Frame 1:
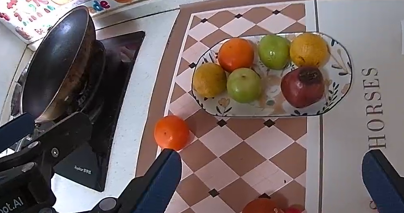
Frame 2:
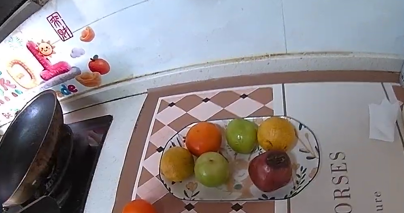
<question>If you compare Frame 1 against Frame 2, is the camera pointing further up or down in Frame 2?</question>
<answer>up</answer>
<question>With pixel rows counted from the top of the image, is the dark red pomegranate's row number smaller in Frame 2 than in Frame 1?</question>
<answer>no</answer>
